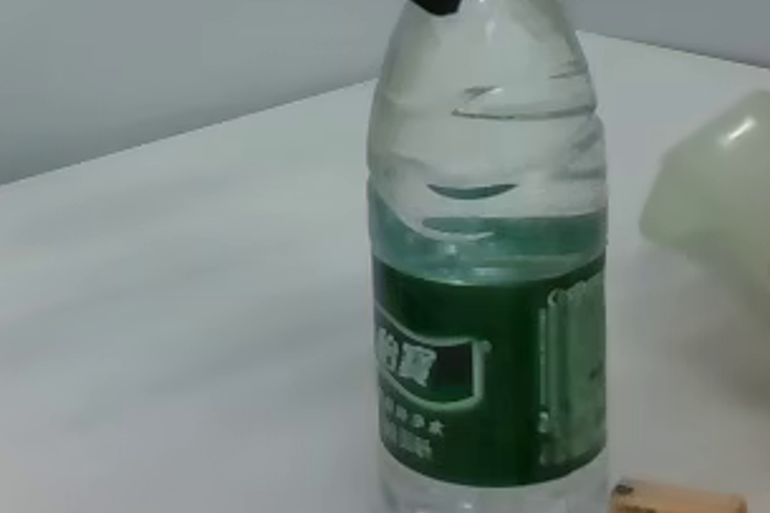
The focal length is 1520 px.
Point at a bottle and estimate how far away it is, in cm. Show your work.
Position in the image: (488, 188)
Opposite edges: (369, 219), (604, 217)
Size in the image = sqrt((604 - 369)**2 + (219 - 217)**2) = 235 px
Real size ~ 5.8 cm
Depth = focal length * real size / size in the image = 1520 * 5.8 / 235 = 37.5 cm
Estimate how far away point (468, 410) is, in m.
0.378
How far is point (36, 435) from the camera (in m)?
0.538
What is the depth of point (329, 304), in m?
0.605
